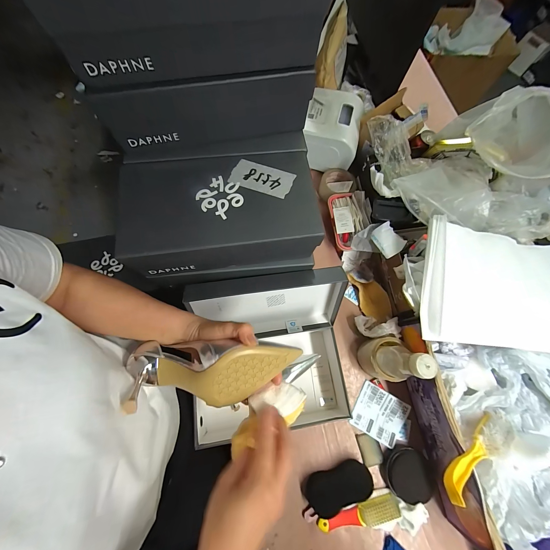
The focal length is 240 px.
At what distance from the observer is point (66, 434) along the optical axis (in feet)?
0.660

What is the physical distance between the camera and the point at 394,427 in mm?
531

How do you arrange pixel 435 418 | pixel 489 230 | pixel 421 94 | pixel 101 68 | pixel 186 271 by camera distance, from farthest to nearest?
1. pixel 421 94
2. pixel 489 230
3. pixel 435 418
4. pixel 186 271
5. pixel 101 68

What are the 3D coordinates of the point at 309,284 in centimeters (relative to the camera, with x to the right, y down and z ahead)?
(6.3, 1.7, 44.3)

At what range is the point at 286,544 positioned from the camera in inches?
18.30

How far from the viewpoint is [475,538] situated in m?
0.414

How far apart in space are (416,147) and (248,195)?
559mm

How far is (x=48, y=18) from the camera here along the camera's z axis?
22.6 centimetres

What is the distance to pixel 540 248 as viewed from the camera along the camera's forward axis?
1.738ft

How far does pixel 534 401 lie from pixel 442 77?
1707mm

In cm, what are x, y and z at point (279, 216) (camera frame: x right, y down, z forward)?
(0.6, -8.8, 36.6)

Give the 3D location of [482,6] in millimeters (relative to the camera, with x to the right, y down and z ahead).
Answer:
(1214, -1571, 1413)

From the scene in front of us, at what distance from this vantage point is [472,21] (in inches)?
57.50

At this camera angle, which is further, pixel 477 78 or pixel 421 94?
pixel 477 78

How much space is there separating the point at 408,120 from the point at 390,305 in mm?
493

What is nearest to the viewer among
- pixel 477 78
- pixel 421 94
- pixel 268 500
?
pixel 268 500

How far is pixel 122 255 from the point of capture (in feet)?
1.079

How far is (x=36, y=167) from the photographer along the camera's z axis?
1.409m

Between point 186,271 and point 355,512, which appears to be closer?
point 186,271

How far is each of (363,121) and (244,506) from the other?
767 mm

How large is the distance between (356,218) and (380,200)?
0.272 ft

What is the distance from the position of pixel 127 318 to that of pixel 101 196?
55.17 inches
